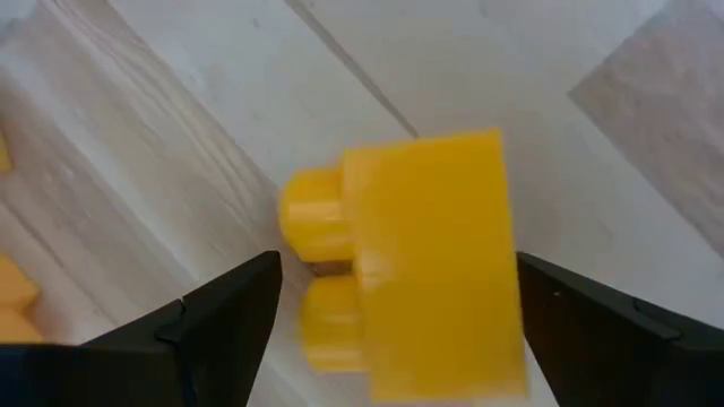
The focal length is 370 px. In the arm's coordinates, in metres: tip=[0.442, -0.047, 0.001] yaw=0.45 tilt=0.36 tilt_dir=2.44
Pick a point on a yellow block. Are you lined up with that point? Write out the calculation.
Yellow block: pixel (419, 271)
Where the gripper would land: (398, 270)
Gap right in the picture ≈ 0.006 m
Gap up in the picture ≈ 0.004 m
Picture right, in the arm's axes = (cos(yaw), sin(yaw)) = (cos(0.45), sin(0.45)) = (0.900, 0.435)
Picture up, in the arm's axes = (-sin(yaw), cos(yaw)) = (-0.435, 0.900)
Move = gap right × picture right + gap up × picture up = 0.006 × (0.900, 0.435) + 0.004 × (-0.435, 0.900) = (0.004, 0.006) m
New position = tip + move = (0.442, -0.047) + (0.004, 0.006) = (0.446, -0.041) m
Distance to move = √(0.004² + 0.006²) = 0.007 m
Lined up (within 0.02 m)? 0.007 < 0.02, so yes
